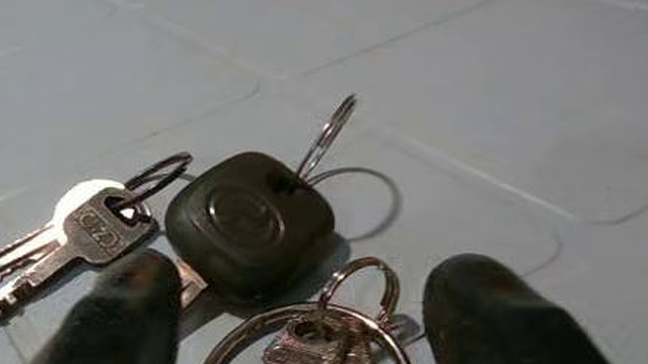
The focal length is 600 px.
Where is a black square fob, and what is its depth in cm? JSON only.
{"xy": [248, 221], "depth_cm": 12.6}
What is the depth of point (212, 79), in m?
0.209
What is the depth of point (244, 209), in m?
0.128
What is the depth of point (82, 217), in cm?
14.7
